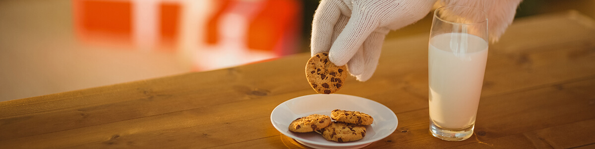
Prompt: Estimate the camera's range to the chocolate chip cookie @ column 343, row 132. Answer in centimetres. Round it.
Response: It's roughly 83 centimetres from the lens.

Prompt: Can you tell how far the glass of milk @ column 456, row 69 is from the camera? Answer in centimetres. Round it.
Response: It's roughly 84 centimetres from the lens.

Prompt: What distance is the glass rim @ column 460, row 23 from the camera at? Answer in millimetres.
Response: Approximately 819 millimetres.

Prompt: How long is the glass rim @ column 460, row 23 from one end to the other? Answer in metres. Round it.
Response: About 0.06 metres.

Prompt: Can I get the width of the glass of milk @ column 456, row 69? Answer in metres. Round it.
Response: That'd be about 0.07 metres.

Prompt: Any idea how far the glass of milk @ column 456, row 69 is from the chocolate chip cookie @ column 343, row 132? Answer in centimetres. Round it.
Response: Close to 15 centimetres.

